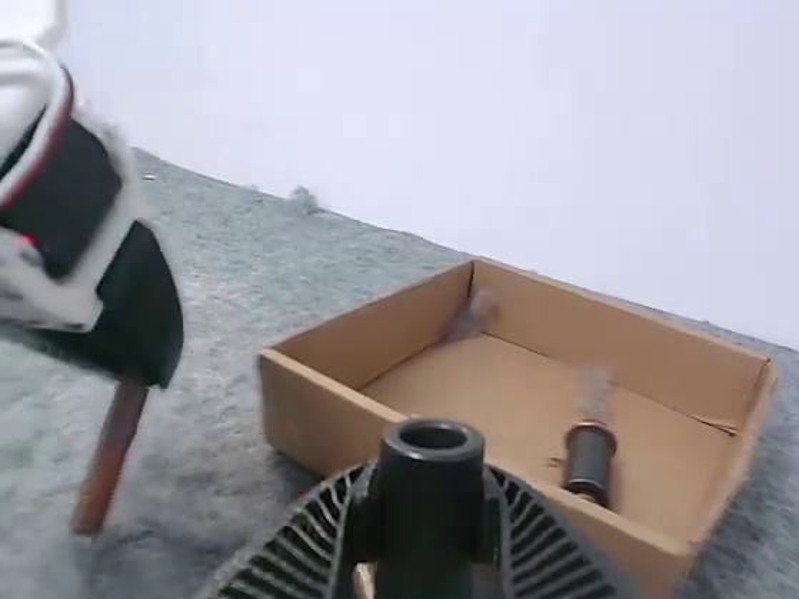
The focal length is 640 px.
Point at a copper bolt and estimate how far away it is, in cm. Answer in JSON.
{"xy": [119, 429], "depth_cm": 18.5}
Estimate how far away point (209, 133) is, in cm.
56.4
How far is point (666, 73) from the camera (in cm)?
37.8
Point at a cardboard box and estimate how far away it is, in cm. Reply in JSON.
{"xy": [373, 368], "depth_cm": 29.7}
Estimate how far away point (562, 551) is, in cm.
9.7
